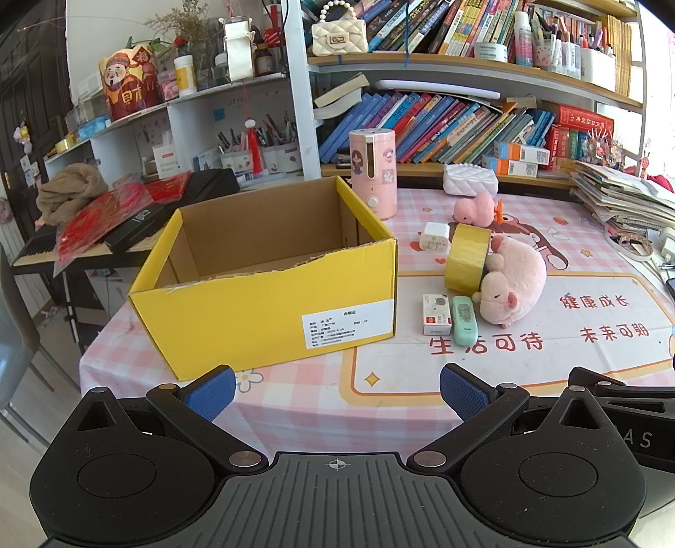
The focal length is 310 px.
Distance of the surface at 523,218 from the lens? Its depth is about 56.2 centimeters.
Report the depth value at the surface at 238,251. The camera is 46.0 centimeters from the surface at 238,251.
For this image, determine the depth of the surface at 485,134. Around 67.3 centimeters.
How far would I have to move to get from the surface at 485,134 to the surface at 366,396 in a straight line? Approximately 72.7 centimeters.
